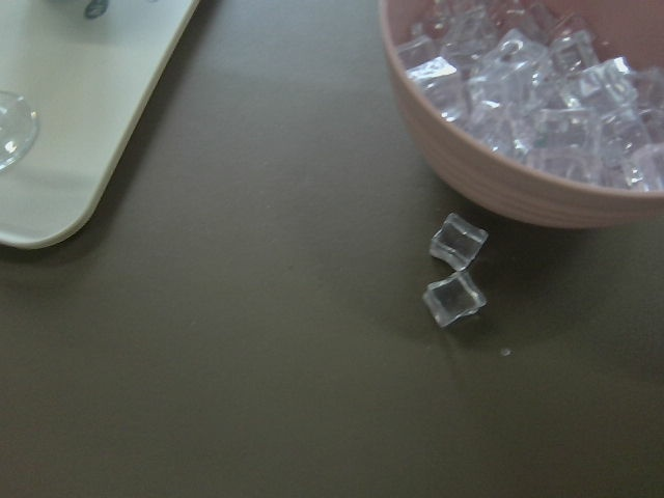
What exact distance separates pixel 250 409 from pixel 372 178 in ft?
0.490

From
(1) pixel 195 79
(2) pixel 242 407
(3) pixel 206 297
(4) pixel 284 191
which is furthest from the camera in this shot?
(1) pixel 195 79

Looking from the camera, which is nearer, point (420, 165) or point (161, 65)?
point (420, 165)

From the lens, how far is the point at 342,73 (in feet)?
1.098

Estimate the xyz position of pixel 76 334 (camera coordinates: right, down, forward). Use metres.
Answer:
(-0.129, 0.042, 0.243)

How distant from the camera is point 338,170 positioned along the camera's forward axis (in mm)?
296

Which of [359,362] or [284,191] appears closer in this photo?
[359,362]

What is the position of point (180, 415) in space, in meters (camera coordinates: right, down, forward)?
(-0.072, 0.077, 0.227)

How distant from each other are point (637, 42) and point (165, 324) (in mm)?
288

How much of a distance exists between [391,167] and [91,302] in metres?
0.186

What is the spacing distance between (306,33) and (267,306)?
0.212 metres

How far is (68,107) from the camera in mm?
311

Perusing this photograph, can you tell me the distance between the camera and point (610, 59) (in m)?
0.262

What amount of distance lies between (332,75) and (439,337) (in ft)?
0.638

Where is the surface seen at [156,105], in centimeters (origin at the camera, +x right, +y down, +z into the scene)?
(-11.5, -9.6, 31.5)

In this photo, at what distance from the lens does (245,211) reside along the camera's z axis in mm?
280

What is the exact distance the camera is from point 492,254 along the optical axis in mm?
272

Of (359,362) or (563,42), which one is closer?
(359,362)

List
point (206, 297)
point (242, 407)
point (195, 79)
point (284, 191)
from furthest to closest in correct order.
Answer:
point (195, 79), point (284, 191), point (206, 297), point (242, 407)

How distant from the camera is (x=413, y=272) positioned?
0.265 metres

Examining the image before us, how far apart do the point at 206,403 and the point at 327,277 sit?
0.088 m

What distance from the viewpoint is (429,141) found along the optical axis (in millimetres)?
224

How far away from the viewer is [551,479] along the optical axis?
221 mm
